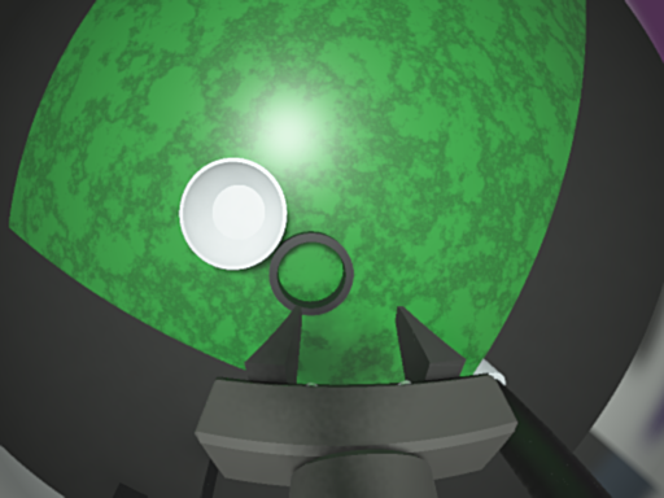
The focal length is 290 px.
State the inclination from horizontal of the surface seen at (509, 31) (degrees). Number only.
0
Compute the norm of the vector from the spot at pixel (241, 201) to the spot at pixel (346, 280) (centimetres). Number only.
14.8
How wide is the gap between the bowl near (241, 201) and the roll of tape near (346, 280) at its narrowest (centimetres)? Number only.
1.0
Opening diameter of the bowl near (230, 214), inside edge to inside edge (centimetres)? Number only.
10.7
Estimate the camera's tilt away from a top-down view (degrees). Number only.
12
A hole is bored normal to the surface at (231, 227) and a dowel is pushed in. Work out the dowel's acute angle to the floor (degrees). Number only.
90
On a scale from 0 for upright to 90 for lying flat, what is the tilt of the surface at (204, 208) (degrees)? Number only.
38
